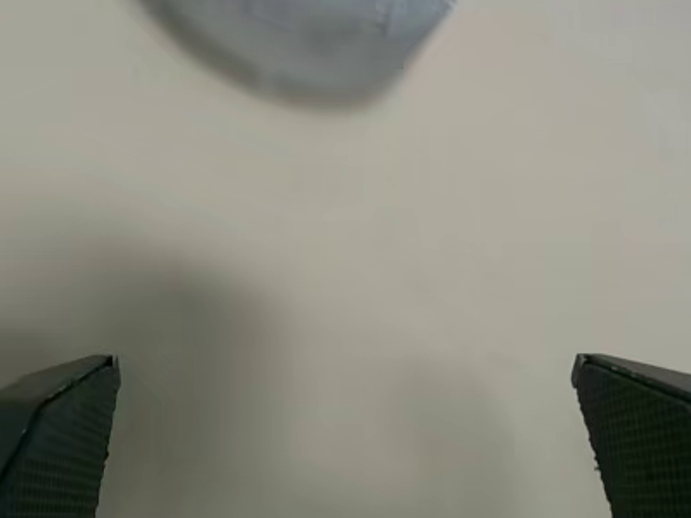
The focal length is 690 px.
[INFO] sensor-to-spot at x=652, y=380 distance: 0.084m.
[INFO] camera-to-spot at x=68, y=484 distance: 0.073m.
[INFO] measured distance the spot at x=652, y=380 to the spot at x=643, y=420: 0.005m.
[INFO] line length the spot at x=68, y=484 to the spot at x=366, y=101: 0.142m.
